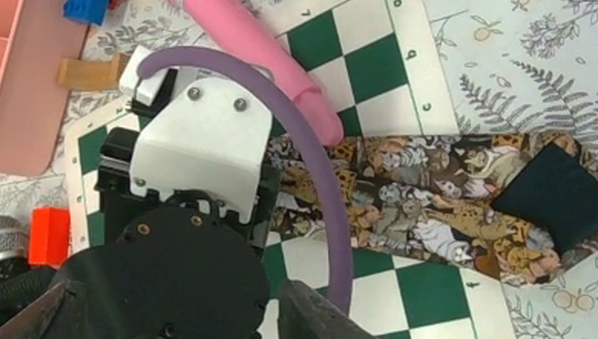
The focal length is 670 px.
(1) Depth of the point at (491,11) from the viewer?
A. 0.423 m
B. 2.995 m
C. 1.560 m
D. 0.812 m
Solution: A
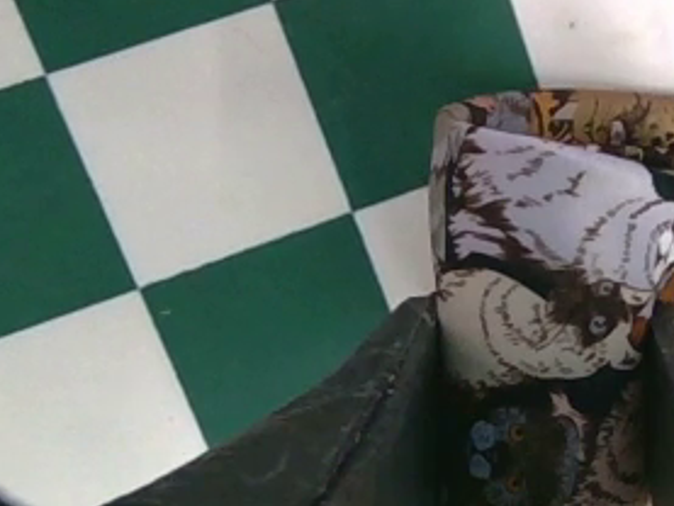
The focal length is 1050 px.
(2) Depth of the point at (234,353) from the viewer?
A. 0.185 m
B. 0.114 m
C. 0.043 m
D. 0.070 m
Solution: A
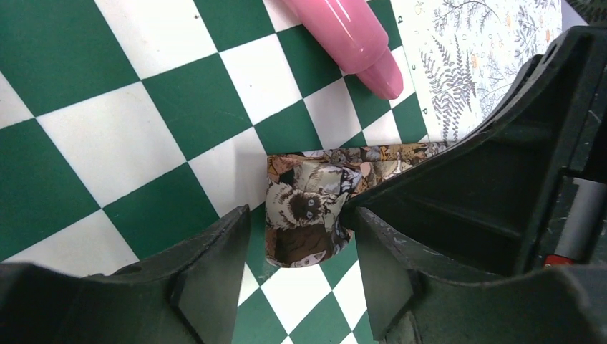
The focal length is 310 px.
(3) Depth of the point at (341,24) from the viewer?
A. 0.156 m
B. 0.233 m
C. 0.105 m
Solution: A
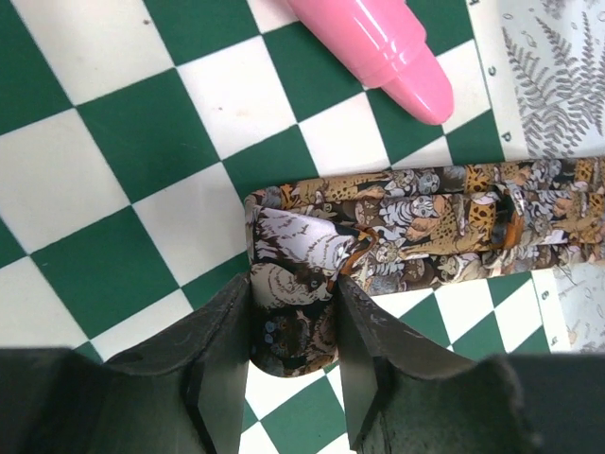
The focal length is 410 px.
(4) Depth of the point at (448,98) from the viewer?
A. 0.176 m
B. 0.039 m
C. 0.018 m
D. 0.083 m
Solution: A
